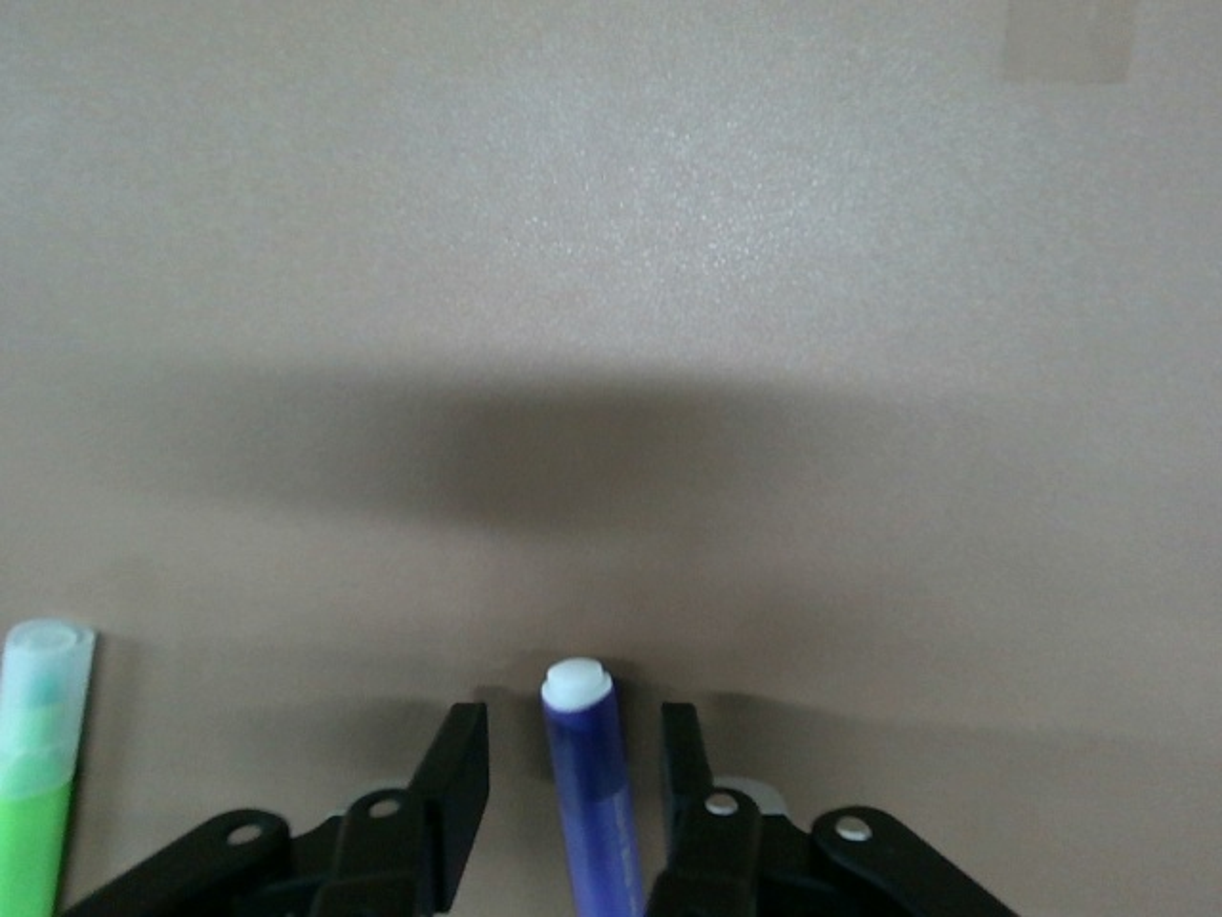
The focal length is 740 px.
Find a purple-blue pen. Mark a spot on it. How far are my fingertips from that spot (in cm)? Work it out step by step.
Where the fingertips would meet: pixel (570, 746), depth: about 16.4 cm
Purple-blue pen: pixel (587, 784), depth: about 15.6 cm
Forward = object depth - fingertip depth = 15.6 - 16.4 = -0.8 cm
Right of the fingertips: about 0.4 cm
Down from the fingertips: about 0.5 cm
Straight-line distance = sqrt(forward^2 + right^2 + down^2) = sqrt((-0.8)^2 + 0.4^2 + 0.5^2) = 1.0 cm
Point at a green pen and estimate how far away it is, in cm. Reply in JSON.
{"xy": [35, 765], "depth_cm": 16.3}
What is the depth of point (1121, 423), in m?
0.147
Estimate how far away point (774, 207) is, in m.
0.142
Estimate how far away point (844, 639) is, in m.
0.158
